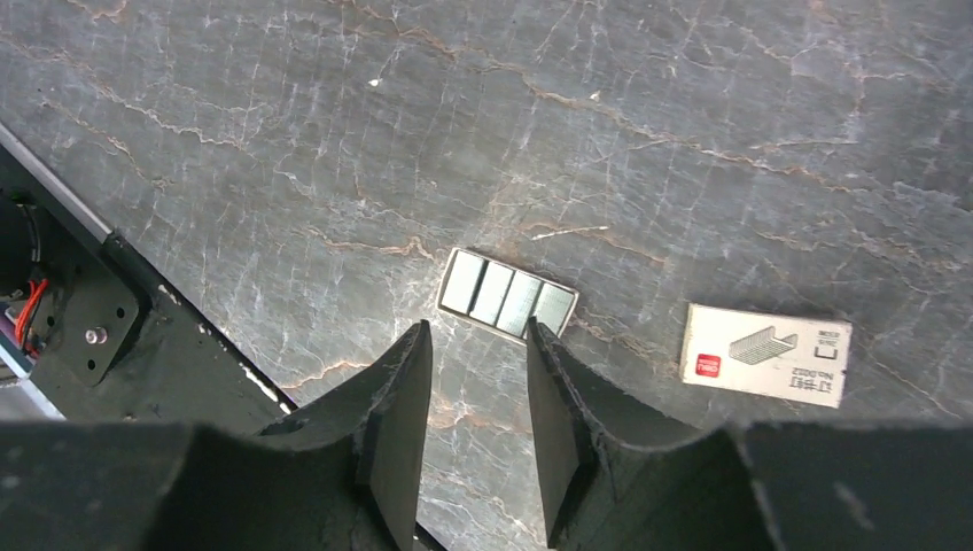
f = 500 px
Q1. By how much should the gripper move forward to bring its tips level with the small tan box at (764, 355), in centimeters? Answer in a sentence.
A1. Only counting the approach direction, the small tan box at (764, 355) is forward of the fingertip plane by 1.2 centimeters.

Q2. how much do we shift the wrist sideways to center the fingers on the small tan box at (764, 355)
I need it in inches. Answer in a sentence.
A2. Laterally, the small tan box at (764, 355) lies away from the gripper tips by 4.2 inches right.

